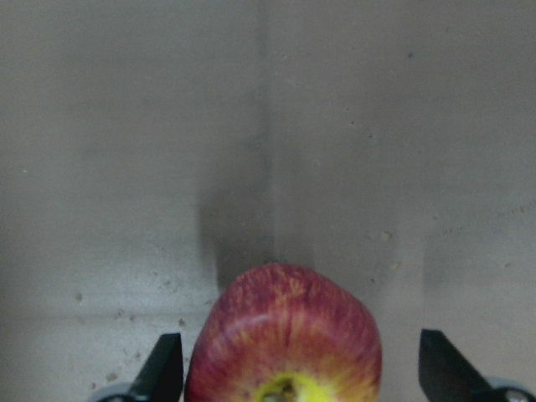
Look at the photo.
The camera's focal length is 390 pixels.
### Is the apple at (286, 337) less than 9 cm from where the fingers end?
Yes

